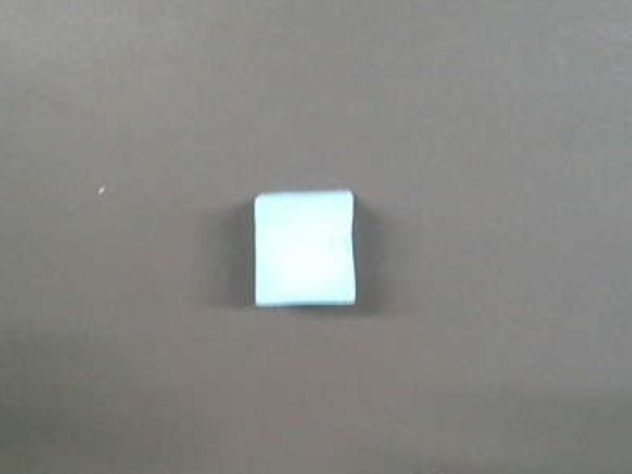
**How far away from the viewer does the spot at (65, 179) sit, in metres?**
Approx. 0.399 m

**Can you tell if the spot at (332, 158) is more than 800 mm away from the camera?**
No

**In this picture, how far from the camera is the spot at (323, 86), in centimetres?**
Approx. 39.8 cm

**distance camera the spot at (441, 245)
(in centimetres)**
Approx. 41.1 cm

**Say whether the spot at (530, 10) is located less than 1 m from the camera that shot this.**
Yes

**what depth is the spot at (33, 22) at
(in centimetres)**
Approx. 38.8 cm

